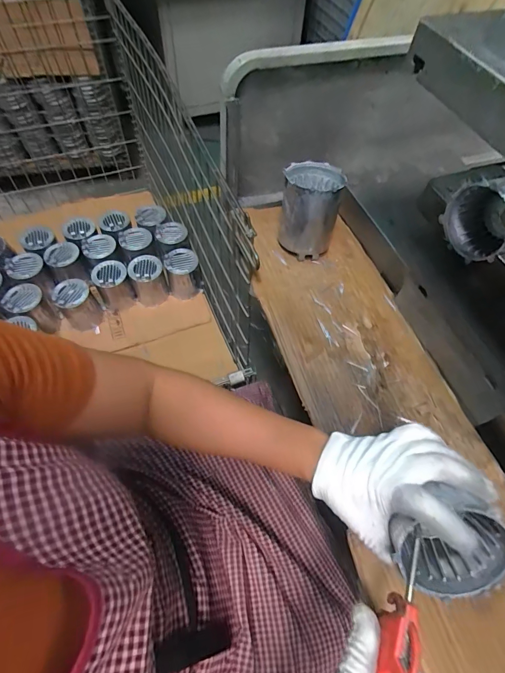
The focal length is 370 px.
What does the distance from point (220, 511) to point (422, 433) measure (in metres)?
0.317

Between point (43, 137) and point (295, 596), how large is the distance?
1.912m

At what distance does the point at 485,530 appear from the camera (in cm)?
32.7

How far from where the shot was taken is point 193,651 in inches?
13.99

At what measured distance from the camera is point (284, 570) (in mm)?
525

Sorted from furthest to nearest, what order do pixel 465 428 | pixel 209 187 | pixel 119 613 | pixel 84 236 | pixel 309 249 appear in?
pixel 84 236 > pixel 209 187 > pixel 309 249 > pixel 465 428 > pixel 119 613

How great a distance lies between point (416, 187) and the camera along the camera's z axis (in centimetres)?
63.2

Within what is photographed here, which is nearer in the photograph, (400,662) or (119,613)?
(119,613)

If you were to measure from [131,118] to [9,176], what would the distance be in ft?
2.627

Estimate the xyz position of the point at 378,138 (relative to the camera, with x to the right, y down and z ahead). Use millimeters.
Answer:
(233, -366, 678)

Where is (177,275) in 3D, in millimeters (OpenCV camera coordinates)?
(-201, -164, 989)

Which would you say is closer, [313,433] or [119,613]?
[119,613]

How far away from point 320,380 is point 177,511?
257mm

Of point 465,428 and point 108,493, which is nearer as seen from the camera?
point 108,493

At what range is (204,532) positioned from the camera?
51.6 centimetres

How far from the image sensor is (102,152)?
1.659m

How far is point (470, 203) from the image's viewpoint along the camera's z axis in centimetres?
47.7

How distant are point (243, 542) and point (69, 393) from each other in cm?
36.6

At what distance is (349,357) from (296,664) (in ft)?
1.308

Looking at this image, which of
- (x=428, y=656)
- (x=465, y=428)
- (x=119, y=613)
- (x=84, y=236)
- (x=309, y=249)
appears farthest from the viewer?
(x=84, y=236)

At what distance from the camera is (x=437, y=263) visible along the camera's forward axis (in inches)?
19.15

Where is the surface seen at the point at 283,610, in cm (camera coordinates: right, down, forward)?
(4.1, 37.0, 49.6)

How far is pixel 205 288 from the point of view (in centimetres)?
105.8
